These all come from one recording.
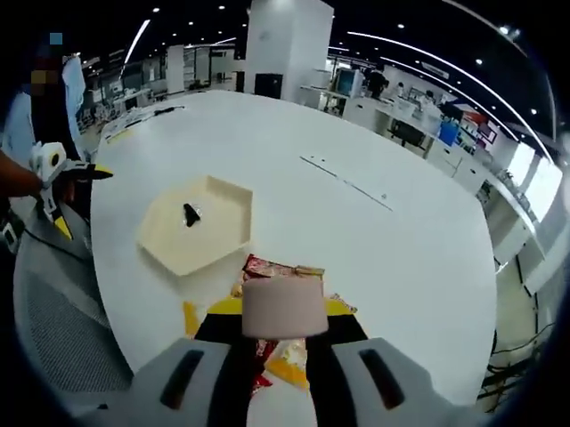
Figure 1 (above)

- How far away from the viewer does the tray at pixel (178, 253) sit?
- 0.261m
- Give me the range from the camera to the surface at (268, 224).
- 0.331m
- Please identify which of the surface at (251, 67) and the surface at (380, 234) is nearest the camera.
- the surface at (380, 234)
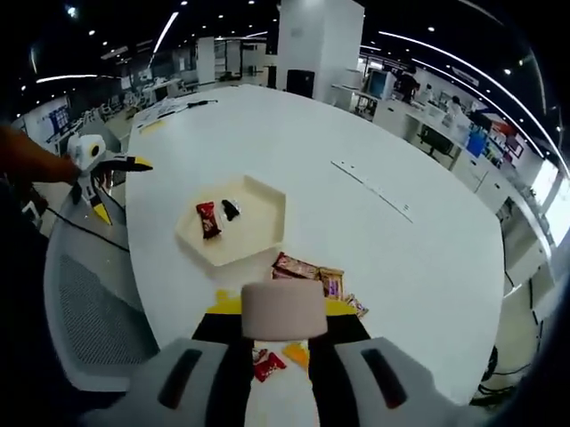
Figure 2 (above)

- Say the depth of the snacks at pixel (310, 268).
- 0.293m
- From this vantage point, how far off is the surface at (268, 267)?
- 0.302m
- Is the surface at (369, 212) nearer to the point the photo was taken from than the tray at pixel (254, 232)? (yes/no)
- no
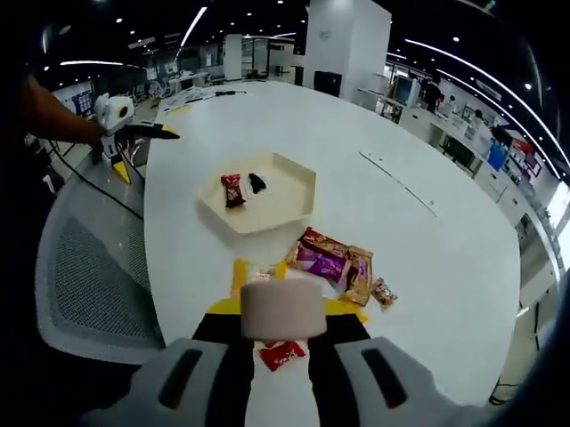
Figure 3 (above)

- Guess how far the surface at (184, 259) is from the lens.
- 0.249m
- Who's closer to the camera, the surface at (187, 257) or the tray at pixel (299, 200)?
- the surface at (187, 257)
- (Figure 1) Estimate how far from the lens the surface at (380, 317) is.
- 0.220m
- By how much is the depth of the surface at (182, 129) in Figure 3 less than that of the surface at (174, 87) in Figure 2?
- 3.271m
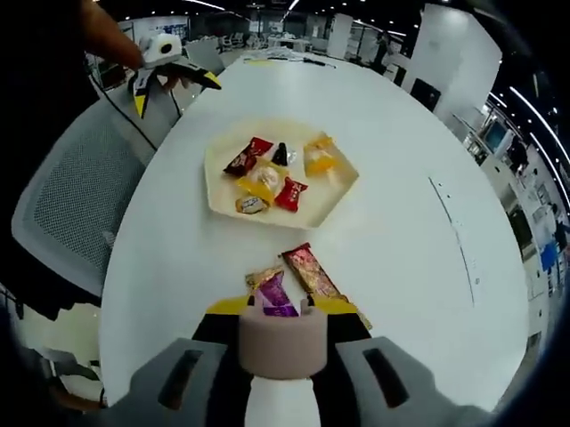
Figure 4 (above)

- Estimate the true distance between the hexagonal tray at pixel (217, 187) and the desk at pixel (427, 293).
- 0.329m
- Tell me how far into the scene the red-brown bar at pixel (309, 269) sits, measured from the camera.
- 0.186m
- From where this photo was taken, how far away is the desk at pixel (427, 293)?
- 0.186m
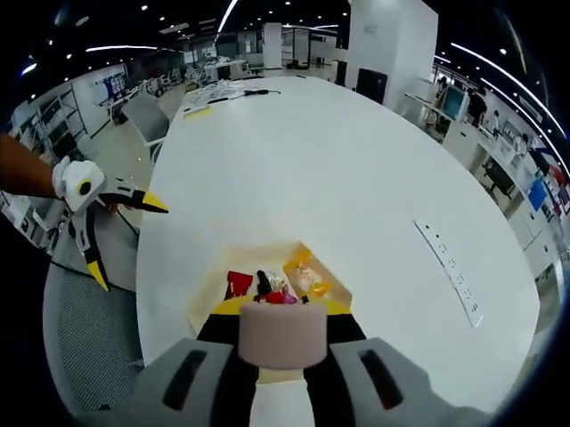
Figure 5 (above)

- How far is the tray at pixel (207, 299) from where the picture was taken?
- 0.253m
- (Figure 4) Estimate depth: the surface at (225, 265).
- 0.191m
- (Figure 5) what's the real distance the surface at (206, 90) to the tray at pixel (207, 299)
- 1.261m
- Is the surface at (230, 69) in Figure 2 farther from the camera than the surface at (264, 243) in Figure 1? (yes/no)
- yes
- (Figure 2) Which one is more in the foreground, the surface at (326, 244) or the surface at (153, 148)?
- the surface at (326, 244)
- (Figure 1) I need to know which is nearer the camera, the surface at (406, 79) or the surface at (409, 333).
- the surface at (409, 333)
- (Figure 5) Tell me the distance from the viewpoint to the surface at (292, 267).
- 0.272m
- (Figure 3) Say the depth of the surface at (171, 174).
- 0.394m
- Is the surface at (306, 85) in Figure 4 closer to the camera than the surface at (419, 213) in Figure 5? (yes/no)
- no
